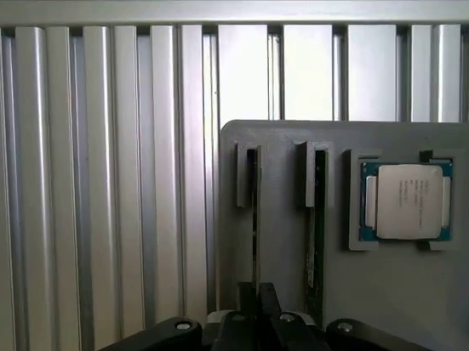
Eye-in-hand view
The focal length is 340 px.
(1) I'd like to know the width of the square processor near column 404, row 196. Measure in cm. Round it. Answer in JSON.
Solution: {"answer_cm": 5}
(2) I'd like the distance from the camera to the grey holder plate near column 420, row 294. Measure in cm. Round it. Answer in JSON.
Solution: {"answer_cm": 20}
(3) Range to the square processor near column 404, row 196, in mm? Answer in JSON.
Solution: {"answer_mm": 186}
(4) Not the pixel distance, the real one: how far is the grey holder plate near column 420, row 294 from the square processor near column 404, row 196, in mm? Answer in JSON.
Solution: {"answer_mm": 65}
